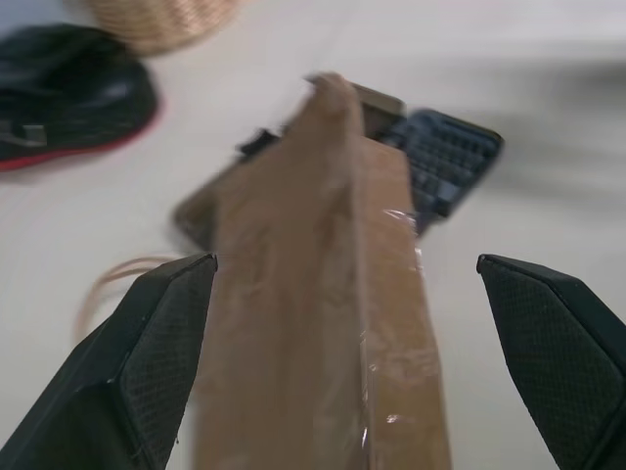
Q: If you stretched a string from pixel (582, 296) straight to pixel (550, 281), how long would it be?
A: 6 mm
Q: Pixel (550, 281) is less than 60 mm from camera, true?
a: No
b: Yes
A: a
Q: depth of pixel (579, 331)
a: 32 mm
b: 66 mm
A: b
